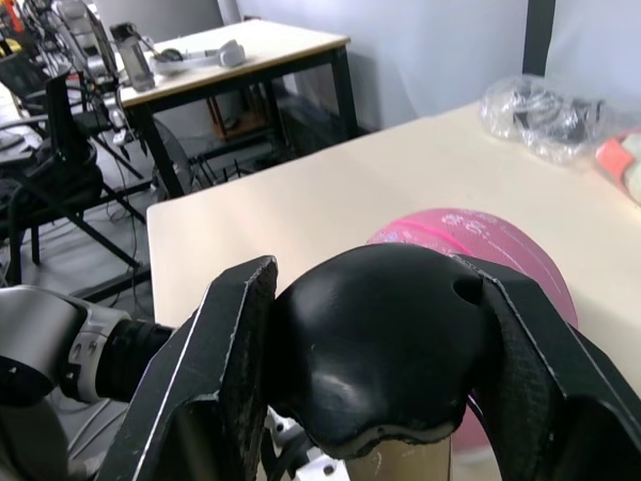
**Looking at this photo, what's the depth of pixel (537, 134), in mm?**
670 millimeters

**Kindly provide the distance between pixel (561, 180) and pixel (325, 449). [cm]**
66.5 centimeters

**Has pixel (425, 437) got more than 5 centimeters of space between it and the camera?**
yep

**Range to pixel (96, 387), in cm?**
30.0 centimeters

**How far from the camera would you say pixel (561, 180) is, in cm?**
61.5 centimeters

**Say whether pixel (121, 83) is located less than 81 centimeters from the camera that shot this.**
nope

